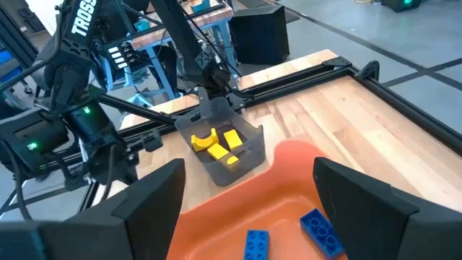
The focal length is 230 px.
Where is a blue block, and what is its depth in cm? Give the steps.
Position in the image: (257, 242)
Edge pixels: (246, 244), (268, 245)
Size in the image = √((268 - 246)² + (245 - 244)²) = 22 px
Physical size ≈ 3.4 cm
Distance from the camera = focal length × physical size / size in the image = 230 × 3.4 / 22 = 35.5 cm
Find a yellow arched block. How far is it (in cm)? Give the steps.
Position in the image: (201, 144)
Edge pixels: (192, 144), (217, 135)
Size in the image = √((217 - 192)² + (144 - 135)²) = 27 px
Physical size ≈ 6.1 cm
Distance from the camera = focal length × physical size / size in the image = 230 × 6.1 / 27 = 52.0 cm
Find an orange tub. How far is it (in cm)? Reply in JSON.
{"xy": [265, 204], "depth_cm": 39.6}
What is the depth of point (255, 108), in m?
0.637
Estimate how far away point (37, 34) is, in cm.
439.6
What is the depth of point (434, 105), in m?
1.596
